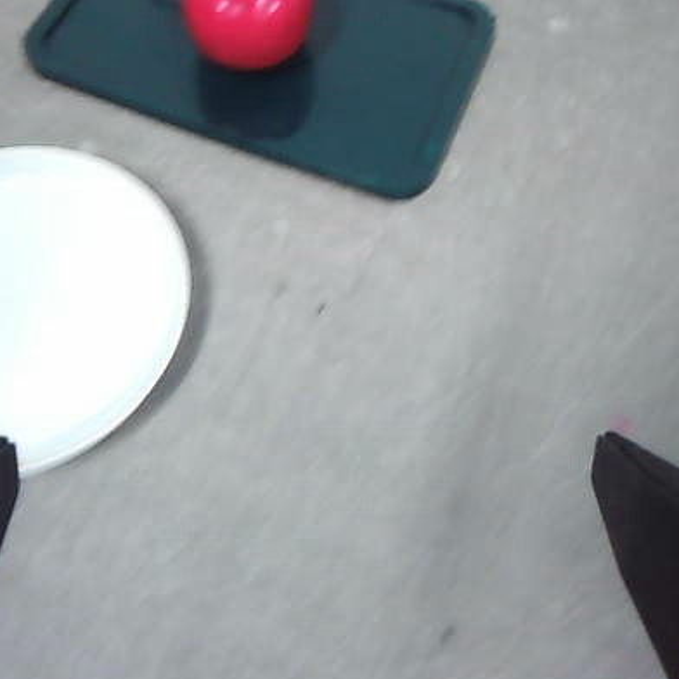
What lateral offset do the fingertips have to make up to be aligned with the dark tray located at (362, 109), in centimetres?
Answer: 3.5 centimetres right, more or less.
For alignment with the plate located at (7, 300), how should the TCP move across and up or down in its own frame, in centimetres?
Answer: It's 15.5 centimetres left and 8.8 centimetres down in the gripper's frame.
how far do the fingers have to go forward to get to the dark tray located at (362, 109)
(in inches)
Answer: Roughly 14.4 inches.
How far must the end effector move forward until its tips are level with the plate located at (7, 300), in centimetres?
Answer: The plate located at (7, 300): 27.0 centimetres.
